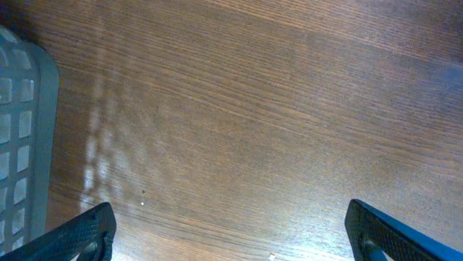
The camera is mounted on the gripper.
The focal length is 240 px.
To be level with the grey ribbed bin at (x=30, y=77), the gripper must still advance 15.4 cm.
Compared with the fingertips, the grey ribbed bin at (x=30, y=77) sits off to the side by 19.6 cm to the left.
